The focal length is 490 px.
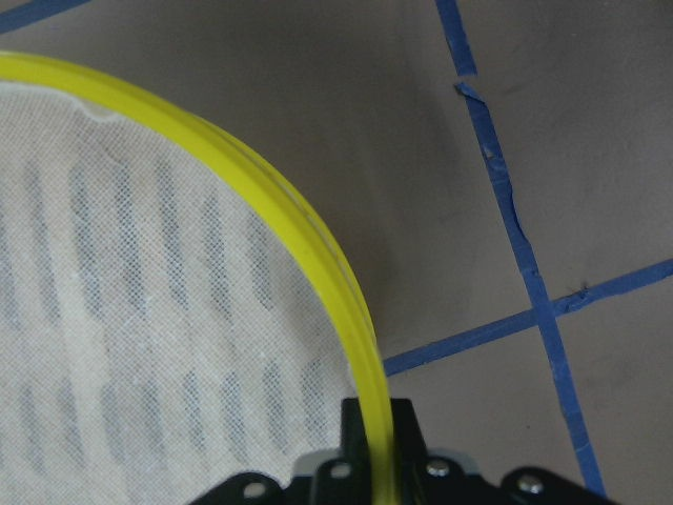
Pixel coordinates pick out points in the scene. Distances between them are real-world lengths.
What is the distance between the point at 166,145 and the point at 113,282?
4.7cm

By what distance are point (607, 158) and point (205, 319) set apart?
0.728ft

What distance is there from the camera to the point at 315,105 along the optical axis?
25.2 cm

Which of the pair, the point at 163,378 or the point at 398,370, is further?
the point at 398,370

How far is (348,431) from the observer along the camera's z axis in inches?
5.32

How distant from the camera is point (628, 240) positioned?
0.264 meters

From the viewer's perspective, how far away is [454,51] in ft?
0.820

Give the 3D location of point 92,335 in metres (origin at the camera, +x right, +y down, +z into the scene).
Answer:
(-0.081, 0.027, 0.160)

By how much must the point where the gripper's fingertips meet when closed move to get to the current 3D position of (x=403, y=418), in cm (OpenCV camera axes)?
(0.7, -1.0, -1.8)

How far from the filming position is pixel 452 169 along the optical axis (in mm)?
258

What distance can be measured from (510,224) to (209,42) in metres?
0.182

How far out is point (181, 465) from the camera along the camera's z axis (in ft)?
0.542

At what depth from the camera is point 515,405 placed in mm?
276

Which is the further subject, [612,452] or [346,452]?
[612,452]

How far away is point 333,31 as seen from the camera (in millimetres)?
248

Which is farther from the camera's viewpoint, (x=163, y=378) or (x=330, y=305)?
(x=163, y=378)

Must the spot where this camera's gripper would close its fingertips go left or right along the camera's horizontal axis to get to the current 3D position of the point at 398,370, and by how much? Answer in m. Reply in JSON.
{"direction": "right", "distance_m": 0.021}

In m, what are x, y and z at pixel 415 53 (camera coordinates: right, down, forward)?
(0.039, -0.102, 0.250)

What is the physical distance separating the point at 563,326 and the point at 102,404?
22.9cm

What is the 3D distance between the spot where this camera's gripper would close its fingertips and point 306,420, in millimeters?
23

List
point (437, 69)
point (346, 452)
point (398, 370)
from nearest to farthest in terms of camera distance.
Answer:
point (346, 452) → point (437, 69) → point (398, 370)

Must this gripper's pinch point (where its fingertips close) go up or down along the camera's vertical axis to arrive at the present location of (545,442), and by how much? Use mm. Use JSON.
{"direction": "down", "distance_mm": 51}

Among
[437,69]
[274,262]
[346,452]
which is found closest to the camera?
[346,452]

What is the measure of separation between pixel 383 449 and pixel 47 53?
25.0 centimetres

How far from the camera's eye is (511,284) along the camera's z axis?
26.6 cm

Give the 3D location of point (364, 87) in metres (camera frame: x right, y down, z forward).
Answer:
(0.013, -0.085, 0.252)

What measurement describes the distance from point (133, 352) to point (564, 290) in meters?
0.219
